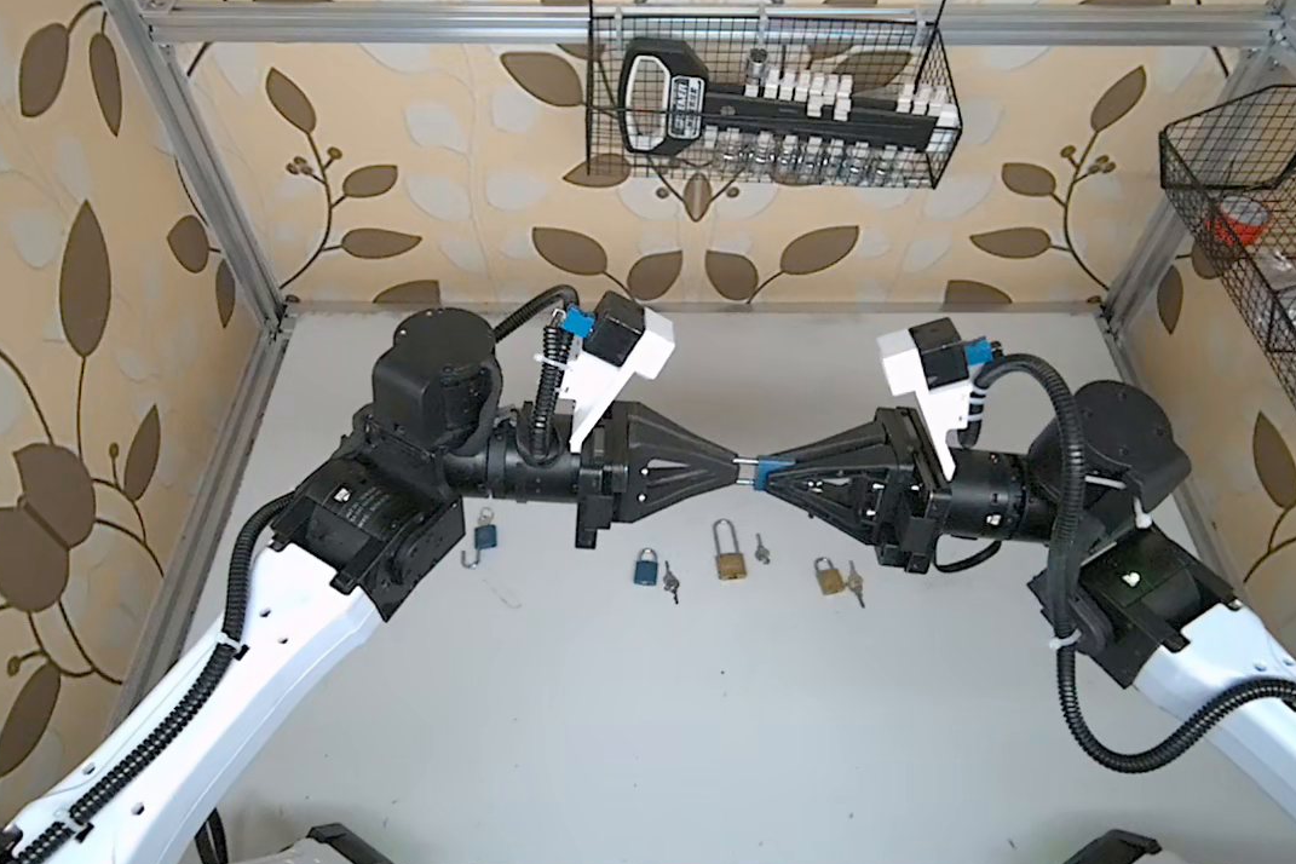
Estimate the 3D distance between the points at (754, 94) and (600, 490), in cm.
49.1
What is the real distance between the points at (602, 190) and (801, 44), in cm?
30.6
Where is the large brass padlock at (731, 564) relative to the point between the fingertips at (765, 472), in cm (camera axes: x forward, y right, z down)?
40.0, 1.9, 13.4
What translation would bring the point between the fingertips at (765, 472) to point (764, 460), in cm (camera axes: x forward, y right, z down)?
-0.4, -0.1, -0.8
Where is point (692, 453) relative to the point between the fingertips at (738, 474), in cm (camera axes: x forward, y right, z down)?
-1.8, -3.1, -1.5
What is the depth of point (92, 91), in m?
0.899
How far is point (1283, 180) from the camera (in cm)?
91.2
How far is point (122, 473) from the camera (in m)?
0.946
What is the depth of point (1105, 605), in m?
0.511
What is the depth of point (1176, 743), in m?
0.475
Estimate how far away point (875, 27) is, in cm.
92.4
